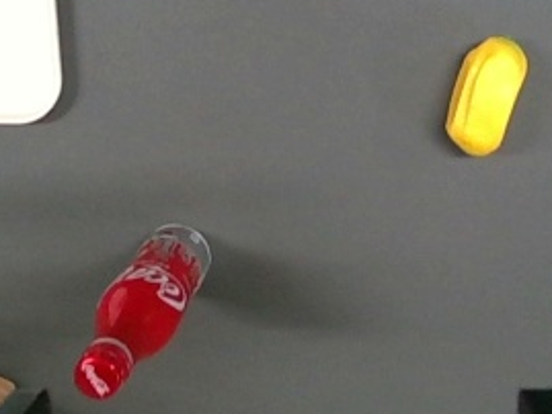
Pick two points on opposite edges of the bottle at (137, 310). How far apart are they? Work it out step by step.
Real size ~ 4.9 cm
Edges: (106, 293), (174, 331)
Apparent size = sqrt((174 - 106)**2 + (331 - 293)**2) = 78 px
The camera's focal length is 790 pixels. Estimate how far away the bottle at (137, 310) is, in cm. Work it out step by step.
Distance = focal length * real size / apparent size = 790 * 4.9 / 78 = 49.6 cm
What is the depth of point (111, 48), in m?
0.577
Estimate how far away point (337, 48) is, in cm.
57.1
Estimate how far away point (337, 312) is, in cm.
61.6
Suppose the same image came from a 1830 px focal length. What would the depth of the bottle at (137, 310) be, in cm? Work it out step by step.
Distance = focal length * real size / apparent size = 1830 * 4.9 / 78 = 115.0 cm
